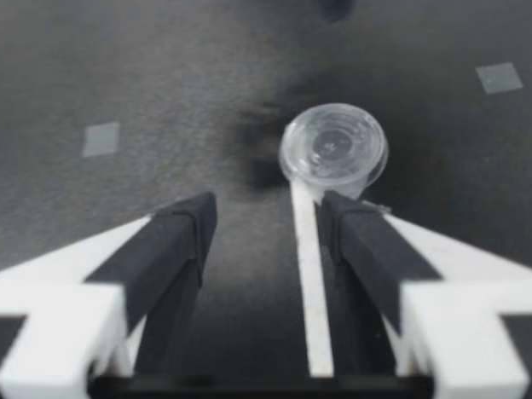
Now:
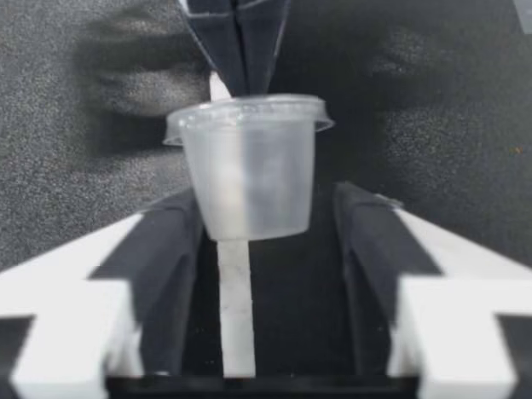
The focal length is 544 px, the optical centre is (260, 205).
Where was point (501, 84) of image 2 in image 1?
[470, 122]
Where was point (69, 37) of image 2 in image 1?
[195, 111]
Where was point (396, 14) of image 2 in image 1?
[401, 87]
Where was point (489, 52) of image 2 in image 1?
[461, 105]
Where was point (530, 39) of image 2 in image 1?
[487, 96]
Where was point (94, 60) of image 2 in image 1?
[211, 122]
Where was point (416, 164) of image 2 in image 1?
[419, 169]
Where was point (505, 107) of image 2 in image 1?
[473, 135]
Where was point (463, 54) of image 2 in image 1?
[444, 107]
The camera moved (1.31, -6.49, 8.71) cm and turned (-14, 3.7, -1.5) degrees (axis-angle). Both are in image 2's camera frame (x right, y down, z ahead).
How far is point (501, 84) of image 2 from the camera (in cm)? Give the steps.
In image 1: (470, 122)
Lens distortion: small
With the camera's turn undone = (470, 122) rotated by (14, -3.7, 1.5) degrees = (447, -13)
Disparity in y = -13 - 84 = -97 px
Pixels from centre = -13 - 205 = -218 px
Depth = (focal length * move down - pixels from centre * move ahead) / disparity = (544 * (-6.49) - (-218) * 8.71) / (-97) = (-3530.56 - (-1898.78)) / (-97) = -1631.78 / (-97) = 16.8 cm
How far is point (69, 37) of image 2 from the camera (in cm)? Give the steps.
In image 1: (195, 111)
Lens distortion: small
With the camera's turn undone = (195, 111) rotated by (14, -3.7, 1.5) degrees = (157, -39)
Disparity in x = 157 - 69 = 88 px
Pixels from centre = 157 - 260 = -103 px
Depth = (focal length * move right - pixels from centre * move ahead) / disparity = (544 * 1.31 - (-103) * 8.71) / 88 = (712.64 - (-897.13)) / 88 = 1609.77 / 88 = 18.3 cm
